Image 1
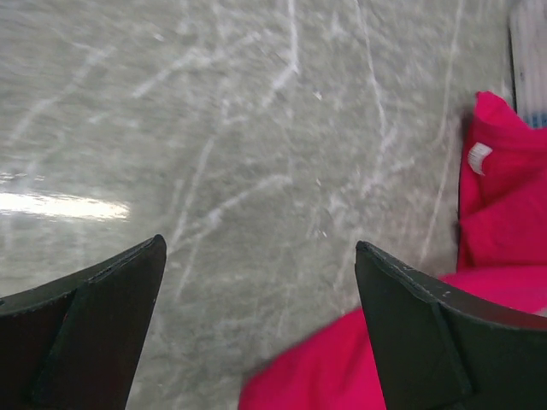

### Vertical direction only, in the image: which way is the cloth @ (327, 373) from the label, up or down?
down

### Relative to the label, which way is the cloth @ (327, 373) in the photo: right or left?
left

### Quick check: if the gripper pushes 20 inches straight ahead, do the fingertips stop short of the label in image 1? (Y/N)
N

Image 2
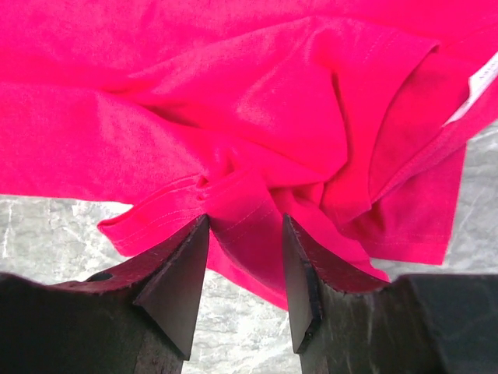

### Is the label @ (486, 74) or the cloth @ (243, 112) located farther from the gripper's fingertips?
label

